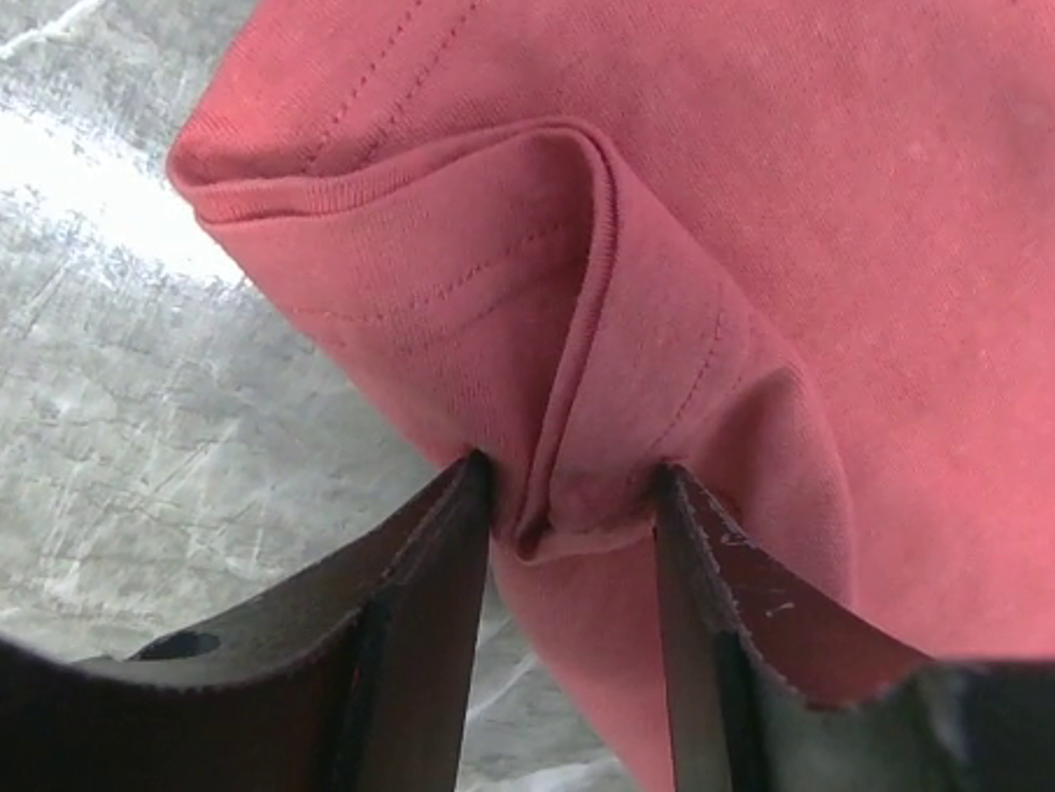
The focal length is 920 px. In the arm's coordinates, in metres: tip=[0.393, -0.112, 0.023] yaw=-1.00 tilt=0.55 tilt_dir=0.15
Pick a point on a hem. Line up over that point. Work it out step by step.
Hem: pixel (576, 485)
Spot straight below the gripper: (567, 474)
Error right in the picture ≈ 0.002 m
Error up in the picture ≈ -0.002 m
Picture right, in the arm's axes = (cos(yaw), sin(yaw)) = (cos(-1.00), sin(-1.00)) = (0.540, -0.841)
Picture up, in the arm's axes = (-sin(yaw), cos(yaw)) = (0.841, 0.540)
Move = error right × picture right + error up × picture up = 0.002 × (0.540, -0.841) + (-0.002) × (0.841, 0.540) = (-0.001, -0.003) m
Goal = tip + move = (0.393, -0.112) + (-0.001, -0.003) = (0.392, -0.115) m
Length of the move = √((-0.001)² + (-0.003)²) = 0.003 m
Lined up before moving (within 0.02 m)? 0.003 < 0.02, so yes
